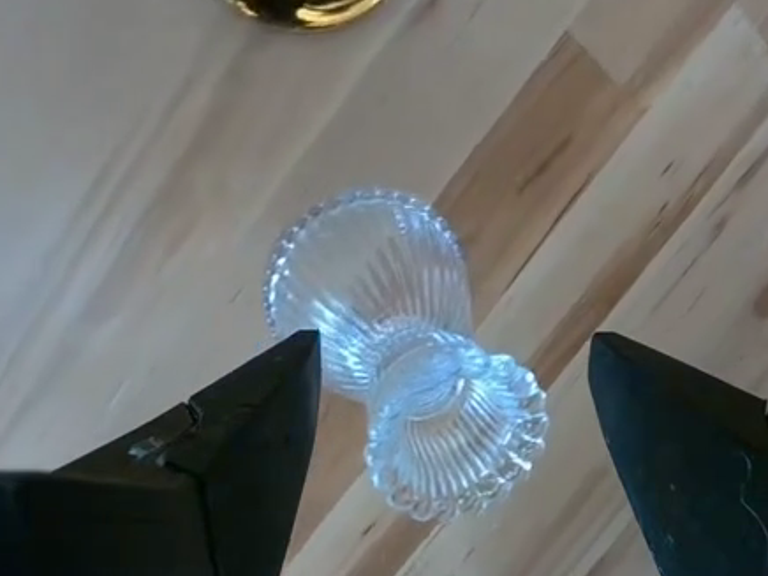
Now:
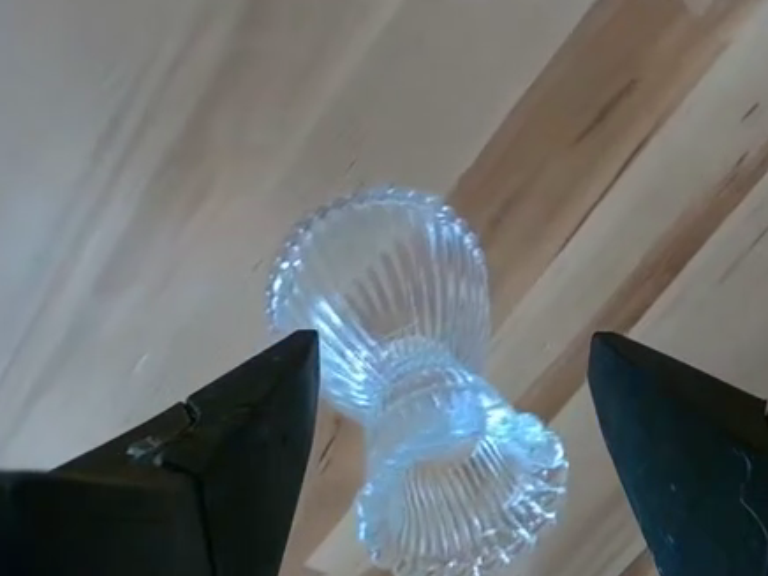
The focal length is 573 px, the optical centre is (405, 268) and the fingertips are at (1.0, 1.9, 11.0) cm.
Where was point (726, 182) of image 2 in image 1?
[652, 226]
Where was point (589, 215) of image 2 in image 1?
[535, 253]
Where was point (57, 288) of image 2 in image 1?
[45, 315]
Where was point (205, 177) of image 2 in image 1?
[187, 220]
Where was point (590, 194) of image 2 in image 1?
[535, 235]
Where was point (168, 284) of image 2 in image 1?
[152, 313]
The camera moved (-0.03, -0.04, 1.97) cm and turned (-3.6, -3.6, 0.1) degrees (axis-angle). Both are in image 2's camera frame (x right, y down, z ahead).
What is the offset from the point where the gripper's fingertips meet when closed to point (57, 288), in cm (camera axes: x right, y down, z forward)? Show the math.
Same point in image 1: (45, 315)
Lens distortion: small
With the camera's turn undone = (45, 315) rotated by (3.6, 3.6, -0.1) degrees = (94, 278)
Parallax in x = 94 - 57 = 37 px
Pixels from centre = 94 - 405 = -311 px
Depth = (focal length * move right - pixels from centre * move ahead) / parallax = (573 * (-0.03) - (-311) * 1.97) / 37 = (-17.19 - (-612.67)) / 37 = 595.48 / 37 = 16.1 cm
Right of the camera = (x - centre x) * depth / focal length = (57 - 405) * 16.1 / 573 = -9.8 cm
Down from the camera = (y - centre y) * depth / focal length = (288 - 268) * 16.1 / 573 = 0.6 cm
Offset = (right, down, depth) - fingertips = (-9.8, 0.6, 16.1) - (1.0, 1.9, 11.0) = (-10.8, -1.3, 5.1) cm
Between the fingers? no
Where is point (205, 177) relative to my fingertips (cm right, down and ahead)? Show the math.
Same point in image 1: (187, 220)
Lens distortion: small
With the camera's turn undone = (187, 220) rotated by (3.6, 3.6, -0.1) degrees = (226, 185)
Parallax in x = 226 - 205 = 21 px
Pixels from centre = 226 - 405 = -179 px
Depth = (focal length * move right - pixels from centre * move ahead) / parallax = (573 * (-0.03) - (-179) * 1.97) / 21 = (-17.19 - (-352.63)) / 21 = 335.44 / 21 = 16.0 cm
Right of the camera = (x - centre x) * depth / focal length = (205 - 405) * 16.0 / 573 = -5.6 cm
Down from the camera = (y - centre y) * depth / focal length = (177 - 268) * 16.0 / 573 = -2.5 cm
Offset = (right, down, depth) - fingertips = (-5.6, -2.5, 16.0) - (1.0, 1.9, 11.0) = (-6.6, -4.4, 5.0) cm
Between the fingers? no
